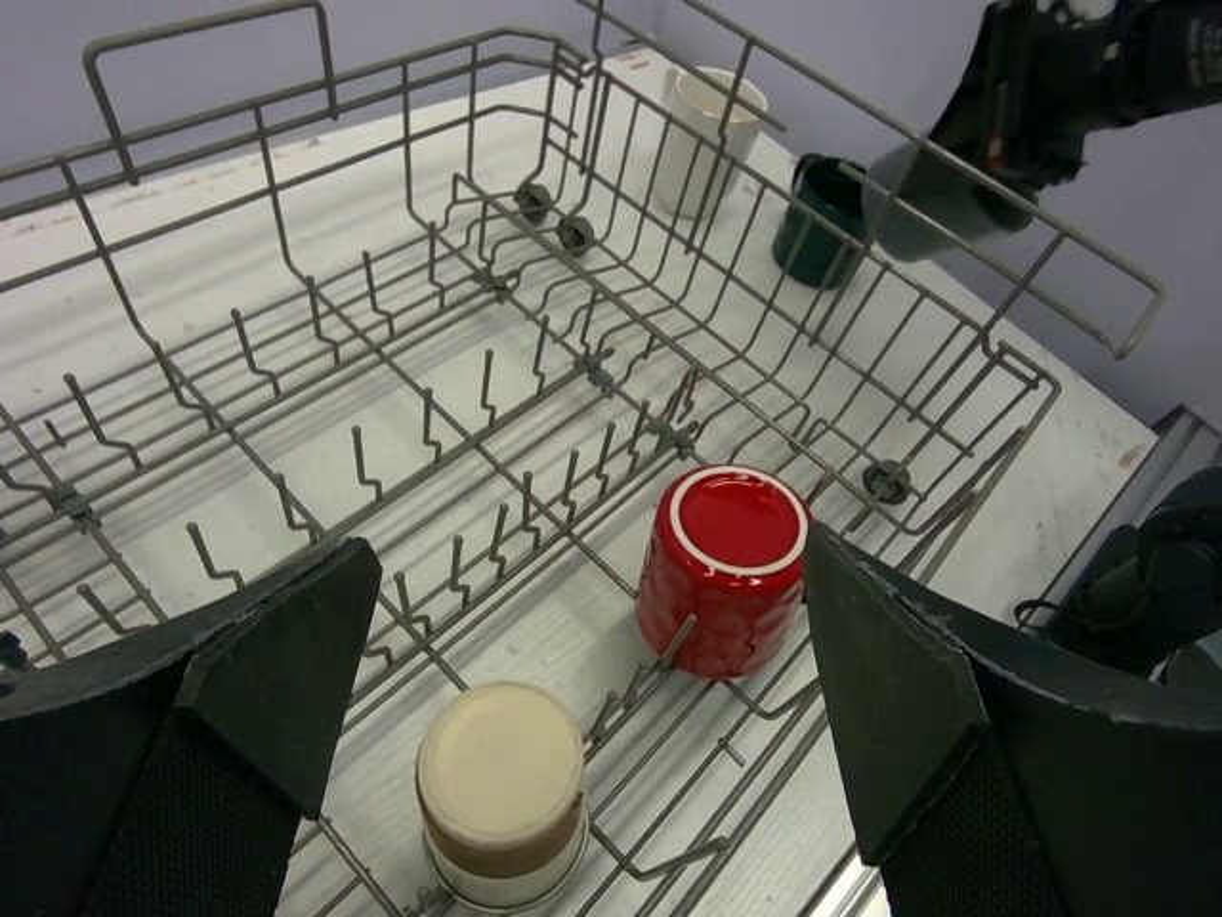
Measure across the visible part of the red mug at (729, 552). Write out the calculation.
Real size: about 11.6 cm
Edge pixels: (699, 675), (751, 468)
Apparent size = sqrt((751 - 699)^2 + (675 - 468)^2) = 213 px
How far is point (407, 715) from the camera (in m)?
0.408
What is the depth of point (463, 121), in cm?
57.4
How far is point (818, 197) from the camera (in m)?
0.645
